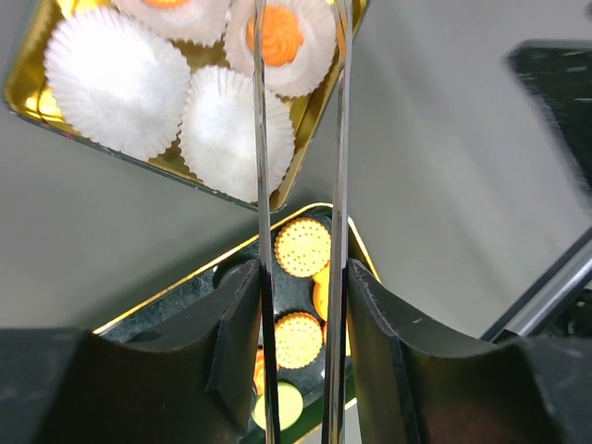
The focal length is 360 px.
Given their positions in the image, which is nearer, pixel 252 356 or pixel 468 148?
pixel 252 356

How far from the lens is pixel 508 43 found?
342 millimetres

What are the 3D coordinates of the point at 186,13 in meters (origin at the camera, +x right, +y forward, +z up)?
(-0.078, 0.243, 0.142)

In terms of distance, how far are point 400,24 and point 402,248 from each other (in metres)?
0.198

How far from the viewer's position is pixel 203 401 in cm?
6.4

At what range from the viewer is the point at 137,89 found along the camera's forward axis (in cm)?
24.3

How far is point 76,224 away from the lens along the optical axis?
0.841 feet

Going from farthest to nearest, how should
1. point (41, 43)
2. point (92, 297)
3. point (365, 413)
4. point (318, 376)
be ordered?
point (318, 376)
point (92, 297)
point (41, 43)
point (365, 413)

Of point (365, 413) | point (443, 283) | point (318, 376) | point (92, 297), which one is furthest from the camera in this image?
point (443, 283)

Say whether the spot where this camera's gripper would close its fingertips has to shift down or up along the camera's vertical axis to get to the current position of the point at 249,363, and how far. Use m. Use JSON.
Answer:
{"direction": "down", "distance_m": 0.024}

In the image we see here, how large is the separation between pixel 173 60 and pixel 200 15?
0.127 feet

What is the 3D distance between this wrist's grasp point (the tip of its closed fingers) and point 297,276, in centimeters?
16.1

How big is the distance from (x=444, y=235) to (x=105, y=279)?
11.92 inches

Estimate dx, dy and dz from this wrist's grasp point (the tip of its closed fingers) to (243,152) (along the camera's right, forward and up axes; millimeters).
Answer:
(-43, 119, 71)

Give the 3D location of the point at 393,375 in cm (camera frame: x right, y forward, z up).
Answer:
(1.7, 6.4, -2.7)

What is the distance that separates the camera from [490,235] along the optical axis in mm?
375

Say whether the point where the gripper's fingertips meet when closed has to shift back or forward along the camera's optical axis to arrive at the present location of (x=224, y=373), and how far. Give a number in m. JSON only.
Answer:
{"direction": "back", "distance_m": 0.071}

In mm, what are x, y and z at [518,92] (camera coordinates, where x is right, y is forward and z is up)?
(216, 355, 130)

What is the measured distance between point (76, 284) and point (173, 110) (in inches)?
5.73

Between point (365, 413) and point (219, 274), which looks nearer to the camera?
point (365, 413)

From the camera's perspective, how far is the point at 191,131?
0.802 feet

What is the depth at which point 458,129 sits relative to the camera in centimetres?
34.2

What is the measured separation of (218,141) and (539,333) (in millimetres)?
414

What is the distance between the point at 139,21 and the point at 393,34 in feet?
0.661

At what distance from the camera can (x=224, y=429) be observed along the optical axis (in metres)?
0.080

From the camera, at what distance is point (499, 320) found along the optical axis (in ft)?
1.311
